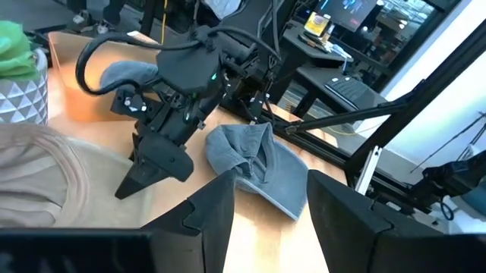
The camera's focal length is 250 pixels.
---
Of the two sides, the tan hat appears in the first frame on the left.
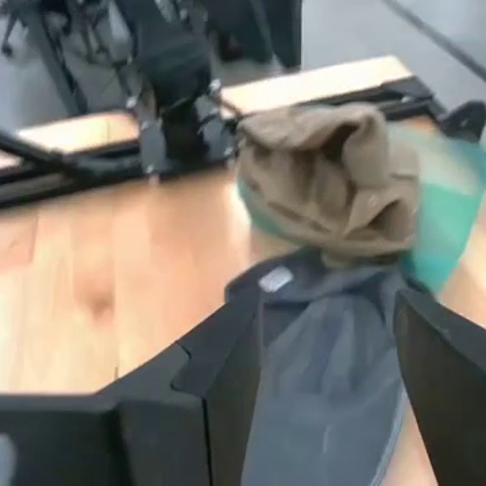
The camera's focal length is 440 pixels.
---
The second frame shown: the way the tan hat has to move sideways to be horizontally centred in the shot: left.
